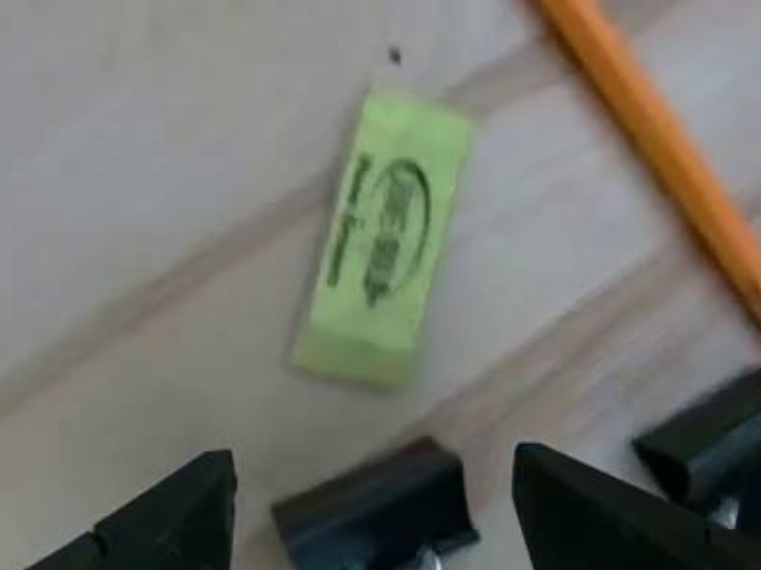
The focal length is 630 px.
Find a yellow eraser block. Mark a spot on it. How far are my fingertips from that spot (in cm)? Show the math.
Where the fingertips would meet: pixel (370, 467), depth ≈ 11.0 cm
Yellow eraser block: pixel (380, 236), depth ≈ 10.7 cm
Forward = object depth − fingertip depth = 10.7 − 11.0 = -0.3 cm
Right of the fingertips ≈ 0.1 cm
Down from the fingertips ≈ -3.9 cm
Total distance = √(forward² + right² + down²) = √((-0.3)² + 0.1² + (-3.9)²) = 3.9 cm
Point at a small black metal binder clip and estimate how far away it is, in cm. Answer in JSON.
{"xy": [378, 526], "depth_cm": 10.7}
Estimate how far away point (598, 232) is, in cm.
11.7
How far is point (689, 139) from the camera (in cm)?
11.9
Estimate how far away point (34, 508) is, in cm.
10.3
